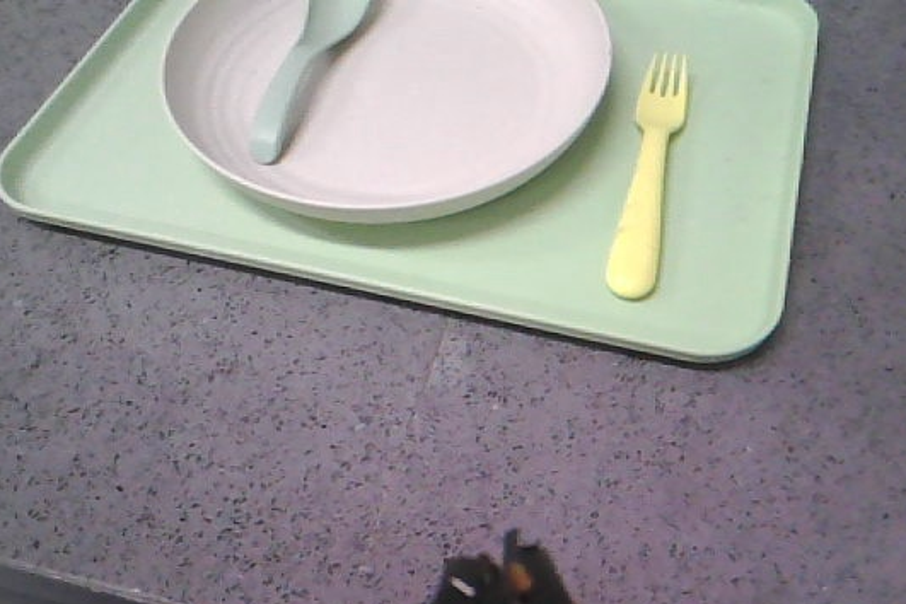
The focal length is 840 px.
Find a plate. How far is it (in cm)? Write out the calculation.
Position in the image: (449, 101)
Opposite edges: (169, 111), (592, 111)
Apparent size = 592 - 169 = 423 px
Physical size ≈ 20.2 cm
Depth = focal length × physical size / apparent size = 840 × 20.2 / 423 = 40.1 cm
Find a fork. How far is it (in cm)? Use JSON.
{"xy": [662, 101], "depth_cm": 43.5}
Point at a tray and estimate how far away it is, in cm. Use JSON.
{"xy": [101, 162], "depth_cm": 42.1}
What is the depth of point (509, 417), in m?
0.34
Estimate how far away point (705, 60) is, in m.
0.46
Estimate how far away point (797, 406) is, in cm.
33.9
